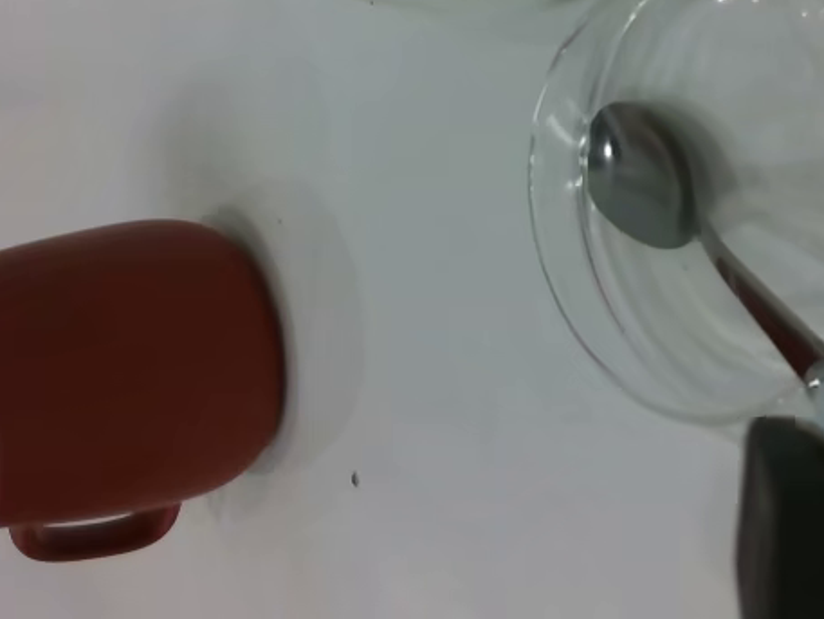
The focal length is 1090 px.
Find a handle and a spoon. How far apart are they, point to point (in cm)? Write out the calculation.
Handle: pixel (119, 536), depth ≈ 38.8 cm
Spoon: pixel (648, 203), depth ≈ 20.4 cm
Difference across the image ≈ 19.9 cm
Depth difference = 38.8 − 20.4 = 18.4 cm
Distance = √(difference across the image² + depth difference²) = √(19.9² + 18.4²) = 27.1 cm
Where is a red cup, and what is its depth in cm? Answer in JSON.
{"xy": [107, 358], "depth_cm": 31.5}
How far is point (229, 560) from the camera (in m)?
0.408
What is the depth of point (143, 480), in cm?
33.0
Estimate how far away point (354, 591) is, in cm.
33.0
